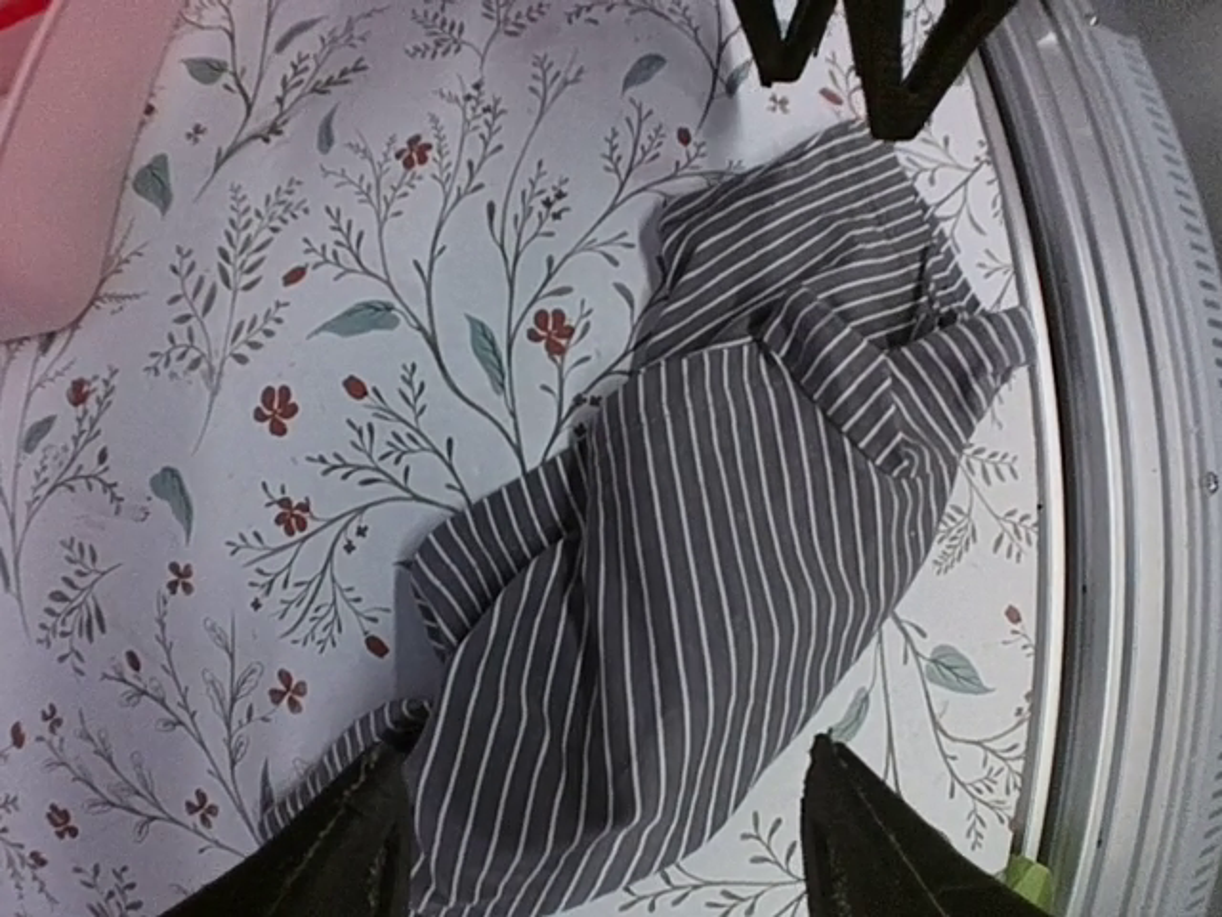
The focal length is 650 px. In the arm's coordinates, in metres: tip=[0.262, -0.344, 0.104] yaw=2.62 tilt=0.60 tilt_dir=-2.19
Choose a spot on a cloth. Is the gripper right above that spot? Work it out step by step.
Cloth: pixel (646, 610)
Where the gripper would land: (593, 702)
Offset right in the image ≈ 0.014 m
Offset up in the image ≈ 0.022 m
Image right, in the arm's axes = (cos(yaw), sin(yaw)) = (cos(2.62), sin(2.62)) = (-0.867, 0.498)
Image up, in the arm's axes = (-sin(yaw), cos(yaw)) = (-0.498, -0.867)
Move = offset right × image right + offset up × image up = 0.014 × (-0.867, 0.498) + 0.022 × (-0.498, -0.867) = (-0.023, -0.012) m
New position = tip + move = (0.262, -0.344) + (-0.023, -0.012) = (0.239, -0.356) m
Distance to move = √((-0.023)² + (-0.012)²) = 0.026 m
Lined up (within 0.02 m)? 0.026 ≥ 0.02, so no
